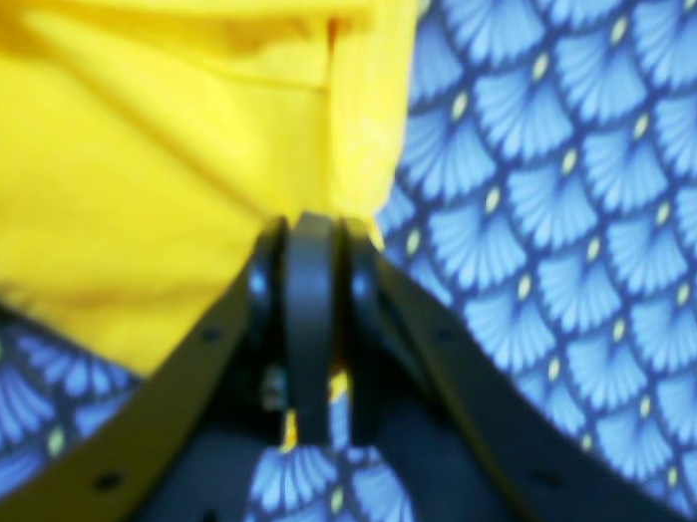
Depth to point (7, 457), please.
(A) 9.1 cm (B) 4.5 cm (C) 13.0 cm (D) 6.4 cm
C
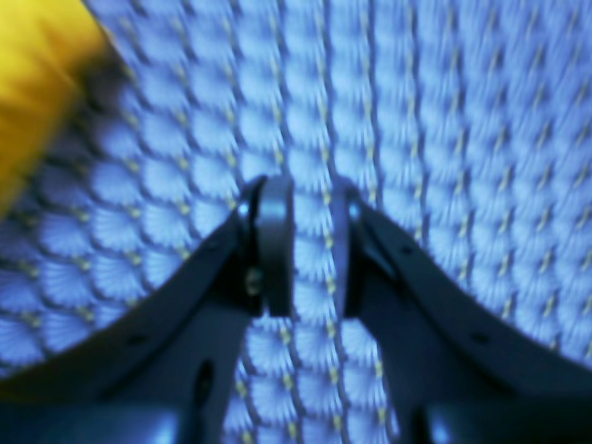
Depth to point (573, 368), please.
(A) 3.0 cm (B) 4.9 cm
B
